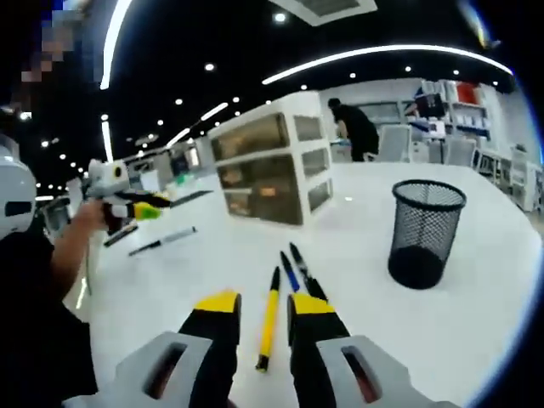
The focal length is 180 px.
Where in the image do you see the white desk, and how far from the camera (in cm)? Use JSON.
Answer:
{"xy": [391, 327], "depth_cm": 10.6}

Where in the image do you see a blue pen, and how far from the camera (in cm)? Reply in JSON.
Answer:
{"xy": [289, 272], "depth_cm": 21.1}

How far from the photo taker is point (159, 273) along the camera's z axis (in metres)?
0.267

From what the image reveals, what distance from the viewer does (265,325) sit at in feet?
0.467

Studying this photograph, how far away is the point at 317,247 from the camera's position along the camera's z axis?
10.21 inches

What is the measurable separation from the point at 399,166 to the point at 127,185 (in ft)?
3.311

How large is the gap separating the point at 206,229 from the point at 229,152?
0.190m

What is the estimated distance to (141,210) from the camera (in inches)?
9.43

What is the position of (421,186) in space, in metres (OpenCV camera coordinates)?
(0.184, -0.029, 0.155)

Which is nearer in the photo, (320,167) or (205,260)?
(205,260)

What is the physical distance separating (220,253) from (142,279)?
0.527ft

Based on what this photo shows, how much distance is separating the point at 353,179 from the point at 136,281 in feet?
2.242

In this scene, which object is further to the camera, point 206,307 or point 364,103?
point 364,103

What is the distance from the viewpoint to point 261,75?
3.337 metres

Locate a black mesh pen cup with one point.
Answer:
[426, 235]

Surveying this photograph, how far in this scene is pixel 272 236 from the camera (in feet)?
1.057

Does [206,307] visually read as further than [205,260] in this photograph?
No

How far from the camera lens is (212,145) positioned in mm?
402

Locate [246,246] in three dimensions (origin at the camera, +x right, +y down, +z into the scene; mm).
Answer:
(-34, 63, 306)

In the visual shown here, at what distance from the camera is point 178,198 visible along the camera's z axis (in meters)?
0.979

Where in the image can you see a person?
(356, 130)

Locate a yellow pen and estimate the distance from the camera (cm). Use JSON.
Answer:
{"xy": [269, 319], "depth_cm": 14.9}
